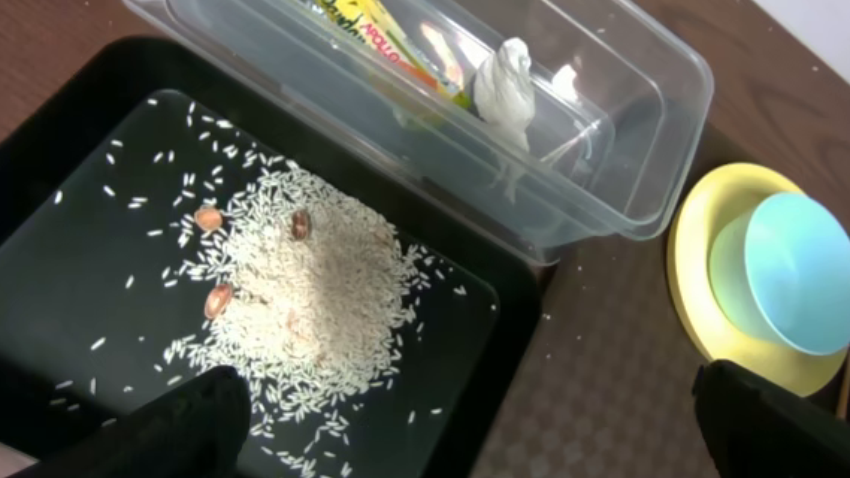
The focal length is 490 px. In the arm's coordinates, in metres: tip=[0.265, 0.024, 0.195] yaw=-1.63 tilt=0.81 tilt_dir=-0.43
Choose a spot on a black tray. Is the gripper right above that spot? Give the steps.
Black tray: pixel (76, 145)
Where the gripper would land: (341, 372)
Offset right in the picture: about -0.150 m
Offset up in the picture: about 0.116 m
Picture right, in the arm's axes = (cos(yaw), sin(yaw)) = (cos(-1.63), sin(-1.63)) = (-0.059, -0.998)
Picture up, in the arm's axes = (-sin(yaw), cos(yaw)) = (0.998, -0.059)
Move = offset right * picture right + offset up * picture up = -0.150 * (-0.059, -0.998) + 0.116 * (0.998, -0.059) = (0.125, 0.143) m
Target = tip + move = (0.265, 0.024) + (0.125, 0.143) = (0.390, 0.167) m
Length of the move = sqrt(0.125^2 + 0.143^2) = 0.190 m
Lined up (within 0.02 m)? 0.190 >= 0.02, so no
